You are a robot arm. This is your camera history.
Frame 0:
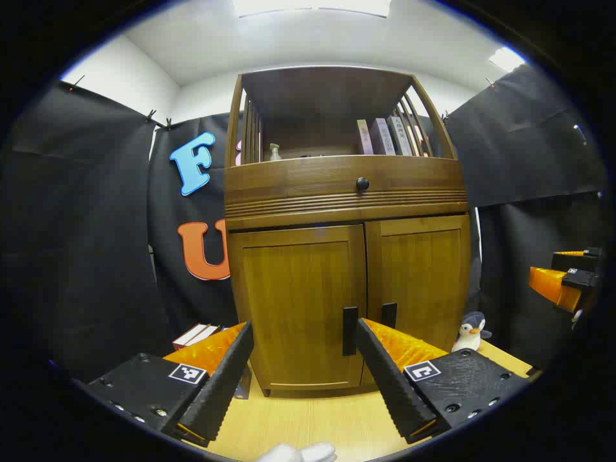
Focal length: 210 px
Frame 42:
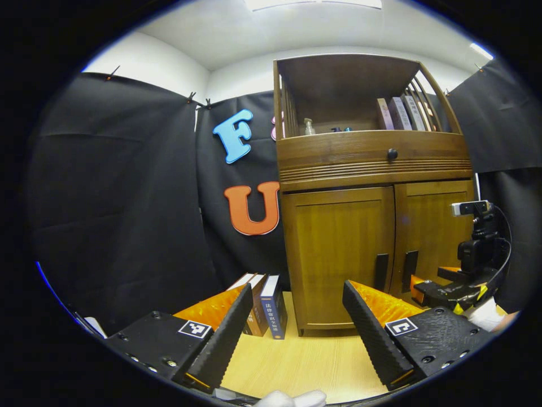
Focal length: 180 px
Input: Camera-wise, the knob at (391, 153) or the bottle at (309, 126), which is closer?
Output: the knob
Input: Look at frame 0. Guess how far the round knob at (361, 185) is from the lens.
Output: around 37.4 cm
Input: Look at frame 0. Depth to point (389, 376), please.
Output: around 7.1 cm
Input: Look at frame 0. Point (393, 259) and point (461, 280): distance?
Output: around 19.7 cm
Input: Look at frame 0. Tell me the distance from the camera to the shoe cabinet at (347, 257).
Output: around 38.0 cm
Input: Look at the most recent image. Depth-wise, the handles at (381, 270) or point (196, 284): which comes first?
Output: the handles at (381, 270)
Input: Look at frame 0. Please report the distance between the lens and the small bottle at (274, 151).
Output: around 69.6 cm
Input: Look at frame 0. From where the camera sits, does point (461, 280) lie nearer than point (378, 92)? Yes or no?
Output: yes
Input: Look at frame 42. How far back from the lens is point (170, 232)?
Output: around 76.4 cm
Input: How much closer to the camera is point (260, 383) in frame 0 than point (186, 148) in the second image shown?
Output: 50.4 cm
